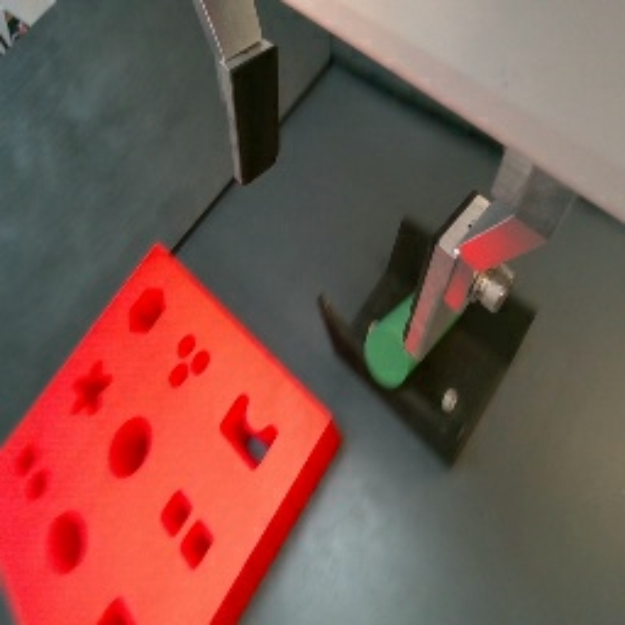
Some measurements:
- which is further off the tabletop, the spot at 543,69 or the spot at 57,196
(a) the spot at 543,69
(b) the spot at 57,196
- (a) the spot at 543,69
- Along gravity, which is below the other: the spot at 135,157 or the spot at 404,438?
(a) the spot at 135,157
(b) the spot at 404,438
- (b) the spot at 404,438
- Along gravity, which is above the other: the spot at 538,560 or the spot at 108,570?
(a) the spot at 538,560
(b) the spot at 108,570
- (b) the spot at 108,570
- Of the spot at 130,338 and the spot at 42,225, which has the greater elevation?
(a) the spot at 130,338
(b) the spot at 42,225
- (b) the spot at 42,225
